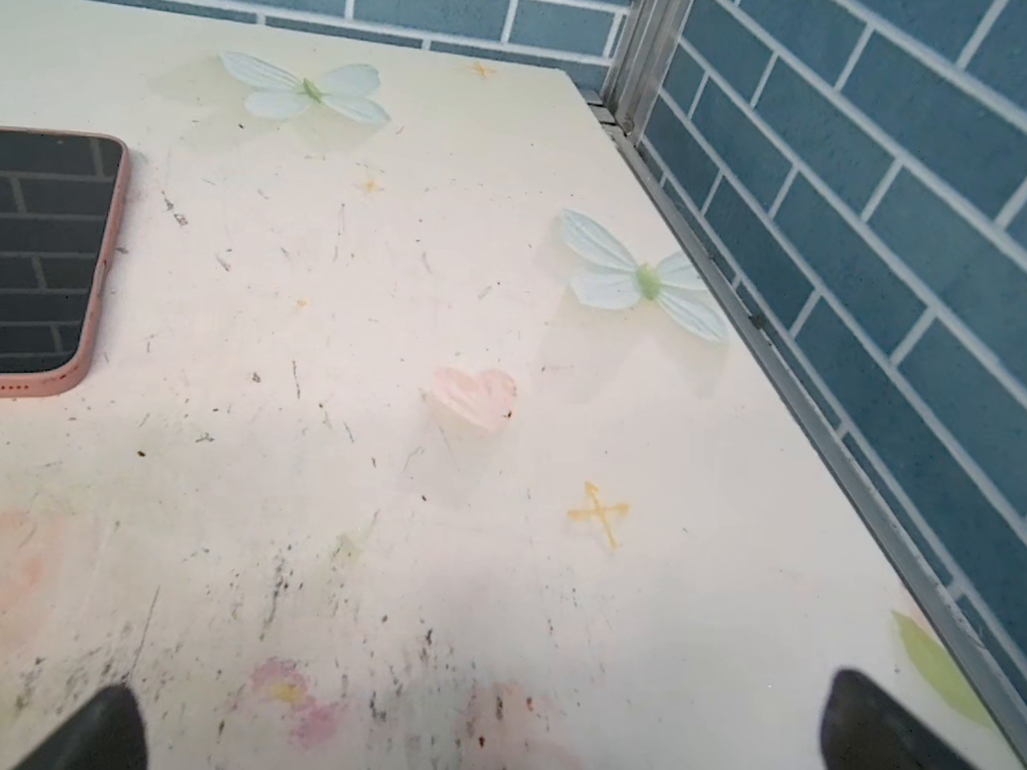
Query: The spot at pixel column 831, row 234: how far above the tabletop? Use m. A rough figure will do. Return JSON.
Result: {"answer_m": 0.03}
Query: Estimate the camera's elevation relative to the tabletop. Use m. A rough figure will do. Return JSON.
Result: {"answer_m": 0.21}
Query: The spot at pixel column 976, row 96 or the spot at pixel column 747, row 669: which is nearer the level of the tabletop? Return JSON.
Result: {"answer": "spot at pixel column 747, row 669"}
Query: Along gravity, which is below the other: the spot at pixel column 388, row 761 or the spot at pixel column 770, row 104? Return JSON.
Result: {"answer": "spot at pixel column 388, row 761"}
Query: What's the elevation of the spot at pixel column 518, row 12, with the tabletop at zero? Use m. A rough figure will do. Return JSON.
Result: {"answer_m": 0.04}
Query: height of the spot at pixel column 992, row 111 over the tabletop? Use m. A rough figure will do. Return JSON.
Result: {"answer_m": 0.12}
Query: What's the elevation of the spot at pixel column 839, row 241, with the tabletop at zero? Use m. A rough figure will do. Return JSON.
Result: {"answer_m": 0.03}
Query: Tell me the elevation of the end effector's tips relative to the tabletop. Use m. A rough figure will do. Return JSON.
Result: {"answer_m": 0.11}
